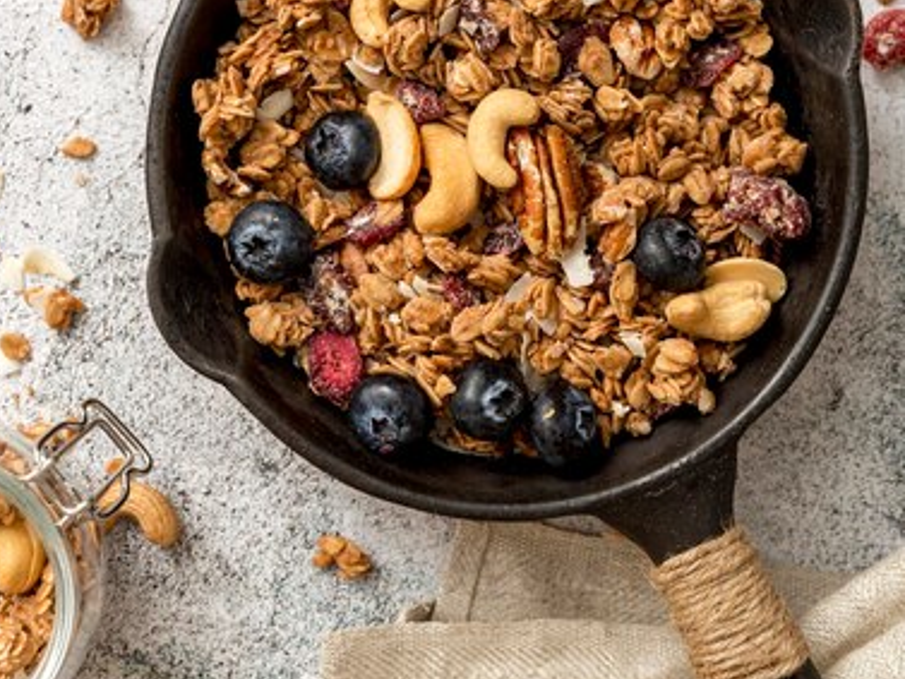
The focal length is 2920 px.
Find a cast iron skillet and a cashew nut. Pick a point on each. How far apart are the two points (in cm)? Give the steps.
Cast iron skillet: pixel (651, 466), depth ≈ 59.9 cm
Cashew nut: pixel (447, 181), depth ≈ 60.7 cm
Difference in the image plane ≈ 7.2 cm
Depth difference = 60.7 - 59.9 = 0.8 cm
Straight-line distance = √(difference in the image plane² + depth difference²) = √(7.2² + 0.8²) = 7.2 cm
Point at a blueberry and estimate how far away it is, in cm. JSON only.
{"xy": [565, 430], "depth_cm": 59.7}
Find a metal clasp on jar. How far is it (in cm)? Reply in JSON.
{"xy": [68, 442], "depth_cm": 61.5}
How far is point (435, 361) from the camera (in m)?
0.605
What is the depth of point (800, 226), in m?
0.607
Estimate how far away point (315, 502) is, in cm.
65.0
